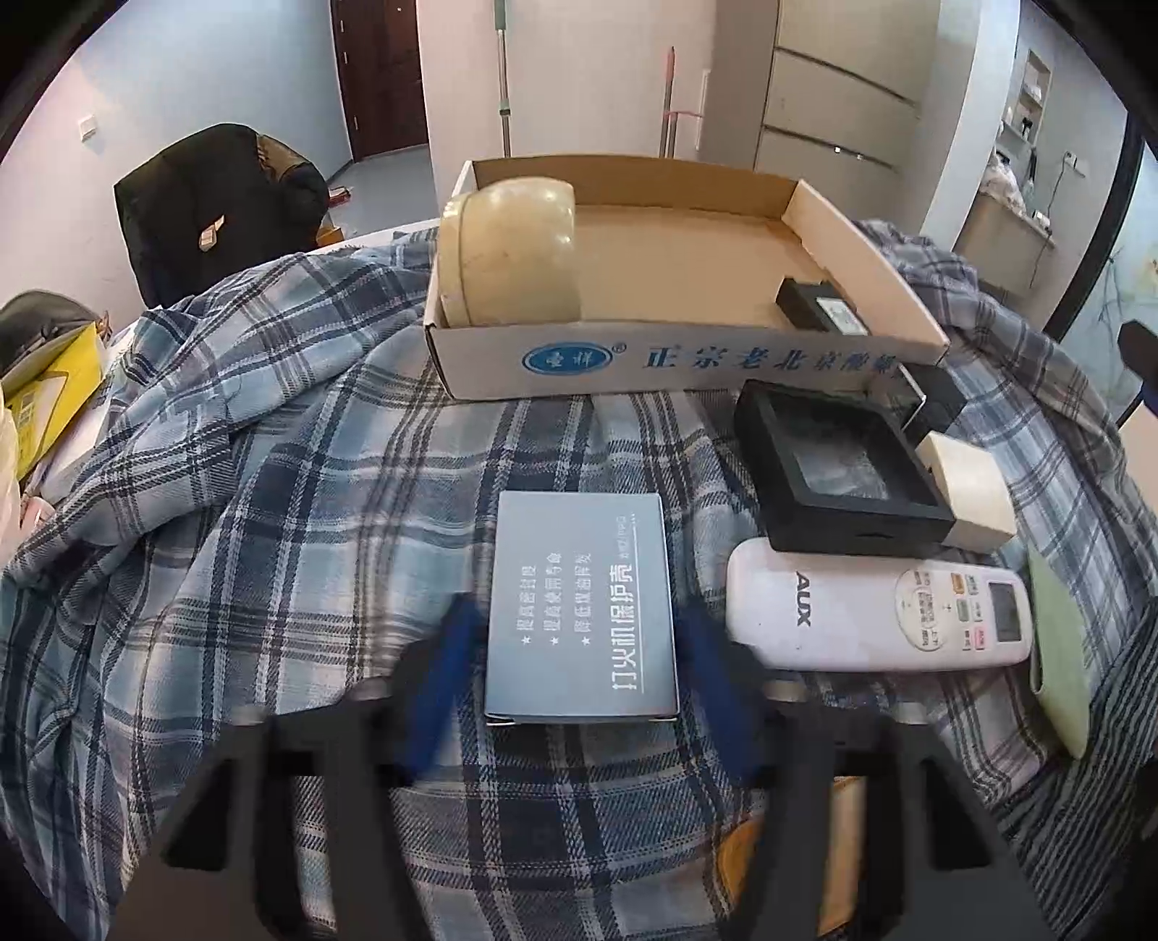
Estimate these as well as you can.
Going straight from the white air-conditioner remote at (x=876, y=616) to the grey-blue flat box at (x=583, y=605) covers 89 millimetres.
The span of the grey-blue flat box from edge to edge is 46 millimetres.
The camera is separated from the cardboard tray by 157 millimetres.
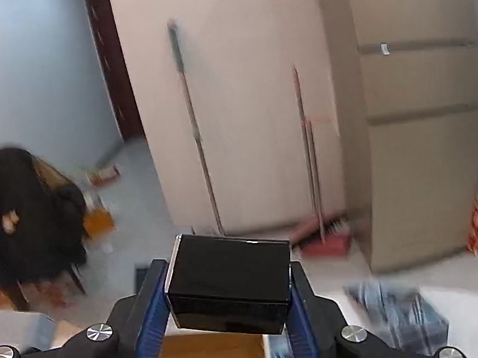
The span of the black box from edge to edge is 41 millimetres.
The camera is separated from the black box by 106 millimetres.
